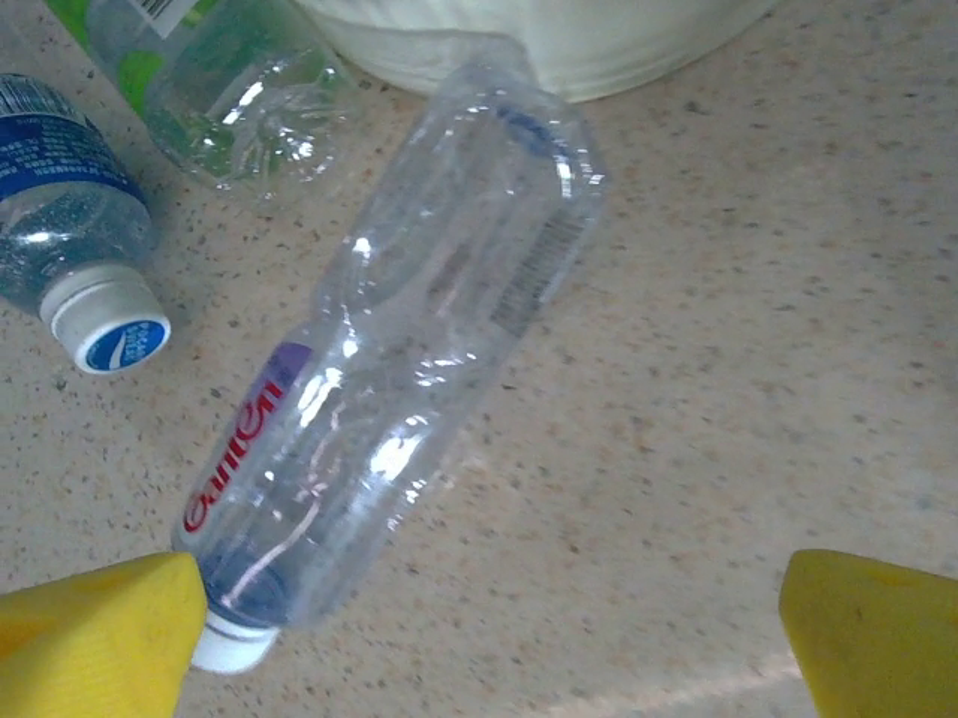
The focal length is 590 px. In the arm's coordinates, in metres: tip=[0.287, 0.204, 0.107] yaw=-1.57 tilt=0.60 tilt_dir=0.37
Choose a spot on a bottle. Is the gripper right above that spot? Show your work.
Bottle: at (78, 232)
Going straight down, the gripper lands at: (559, 502)
Error right in the image ≈ -0.142 m
Error up in the image ≈ 0.084 m
Image right, in the arm's axes = (cos(yaw), sin(yaw)) = (cos(-1.57), sin(-1.57)) = (0.001, -1.000)
Image up, in the arm's axes = (-sin(yaw), cos(yaw)) = (1.000, 0.001)
Move = error right × image right + error up × image up = -0.142 × (0.001, -1.000) + 0.084 × (1.000, 0.001) = (0.084, 0.142) m
New position = tip + move = (0.287, 0.204) + (0.084, 0.142) = (0.371, 0.346) m
Distance to move = √(0.084² + 0.142²) = 0.165 m
Lined up (within 0.02 m)? 0.165 ≥ 0.02, so no
